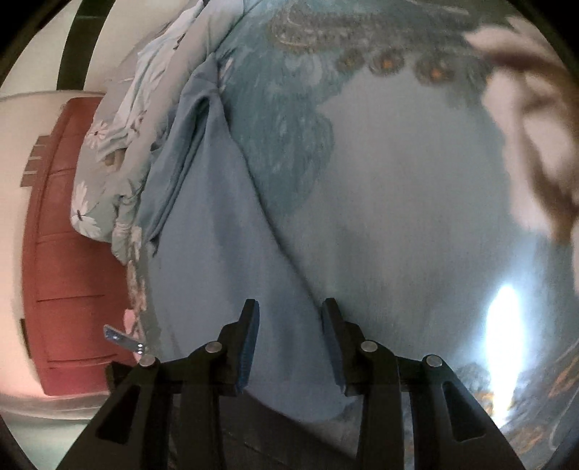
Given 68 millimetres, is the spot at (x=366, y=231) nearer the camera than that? no
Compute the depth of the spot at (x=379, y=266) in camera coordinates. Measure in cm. It's 9.9 centimetres away.
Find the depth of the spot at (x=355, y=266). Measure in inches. Depth: 4.3 inches.
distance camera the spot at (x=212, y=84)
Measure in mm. The spot at (x=212, y=84) sits about 195 millimetres away.
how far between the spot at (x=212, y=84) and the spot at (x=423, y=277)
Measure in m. 0.270 metres
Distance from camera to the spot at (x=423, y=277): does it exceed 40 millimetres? yes
